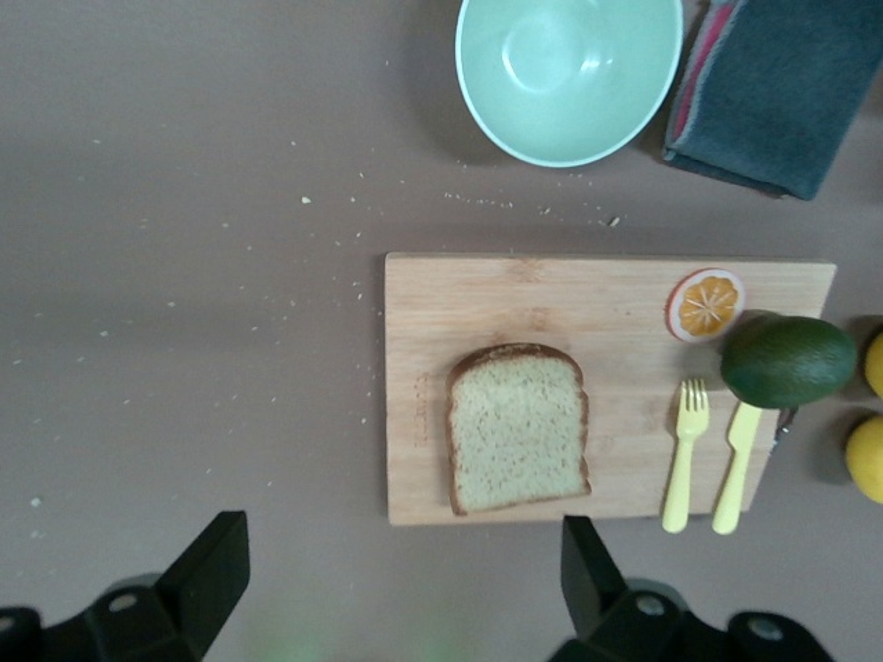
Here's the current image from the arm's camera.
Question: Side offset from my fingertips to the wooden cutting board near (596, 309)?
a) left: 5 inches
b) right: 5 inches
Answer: b)

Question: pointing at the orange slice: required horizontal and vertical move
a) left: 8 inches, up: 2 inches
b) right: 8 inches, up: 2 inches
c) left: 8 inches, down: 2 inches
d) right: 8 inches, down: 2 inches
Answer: b)

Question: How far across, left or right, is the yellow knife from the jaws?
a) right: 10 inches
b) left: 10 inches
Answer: a)

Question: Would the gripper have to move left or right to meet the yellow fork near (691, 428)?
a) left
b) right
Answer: b)

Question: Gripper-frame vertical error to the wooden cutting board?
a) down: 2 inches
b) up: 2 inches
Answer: b)

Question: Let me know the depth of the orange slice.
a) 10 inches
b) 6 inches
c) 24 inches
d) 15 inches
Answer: d)

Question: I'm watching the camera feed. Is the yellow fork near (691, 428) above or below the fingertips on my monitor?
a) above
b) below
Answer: a)

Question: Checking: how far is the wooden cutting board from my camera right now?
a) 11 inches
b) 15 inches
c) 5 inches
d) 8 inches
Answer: b)

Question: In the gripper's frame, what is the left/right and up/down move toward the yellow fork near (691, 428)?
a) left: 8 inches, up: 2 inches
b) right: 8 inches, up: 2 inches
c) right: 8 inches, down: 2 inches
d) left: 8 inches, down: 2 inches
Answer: c)

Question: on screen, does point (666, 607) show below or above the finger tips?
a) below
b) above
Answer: a)

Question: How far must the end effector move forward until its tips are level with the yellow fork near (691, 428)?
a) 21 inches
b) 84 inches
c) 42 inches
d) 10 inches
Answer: d)

